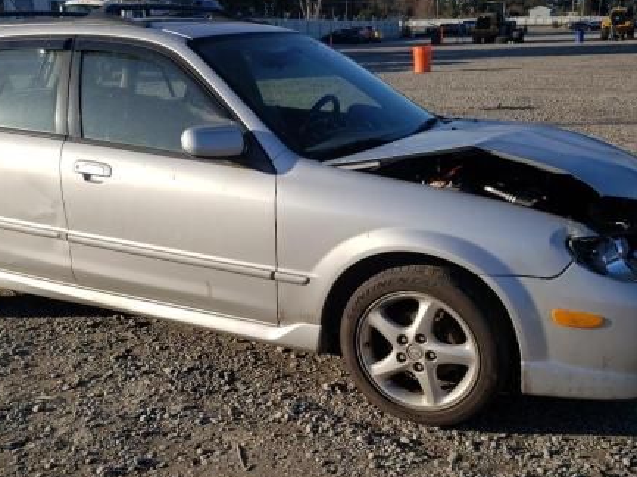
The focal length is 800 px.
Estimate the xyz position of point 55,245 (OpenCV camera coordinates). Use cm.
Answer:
(-142, 4, 426)

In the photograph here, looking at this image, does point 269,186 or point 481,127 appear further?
point 481,127

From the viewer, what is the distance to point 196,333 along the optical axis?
180 inches

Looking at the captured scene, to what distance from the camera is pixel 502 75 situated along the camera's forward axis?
23.9 metres

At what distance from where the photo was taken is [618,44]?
151ft

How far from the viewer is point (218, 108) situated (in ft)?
12.5

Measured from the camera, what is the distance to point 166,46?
156 inches

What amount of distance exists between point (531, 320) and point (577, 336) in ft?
0.60

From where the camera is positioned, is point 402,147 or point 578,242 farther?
point 402,147

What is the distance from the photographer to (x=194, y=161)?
3787 mm

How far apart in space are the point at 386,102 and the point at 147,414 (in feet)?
7.27

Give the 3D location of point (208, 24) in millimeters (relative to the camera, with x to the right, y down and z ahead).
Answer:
(-616, -1192, 4465)

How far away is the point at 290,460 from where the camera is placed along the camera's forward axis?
10.7 feet

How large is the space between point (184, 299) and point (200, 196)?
1.88ft

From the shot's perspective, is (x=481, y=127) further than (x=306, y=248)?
Yes

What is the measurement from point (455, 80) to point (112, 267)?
19.6 m

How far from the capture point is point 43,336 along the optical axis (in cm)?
456

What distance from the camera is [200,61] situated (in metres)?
3.88

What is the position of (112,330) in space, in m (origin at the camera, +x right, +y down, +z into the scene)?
(-1.21, 0.54, 4.62)

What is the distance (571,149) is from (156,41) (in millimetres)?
2174

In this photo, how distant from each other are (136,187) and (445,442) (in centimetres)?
188
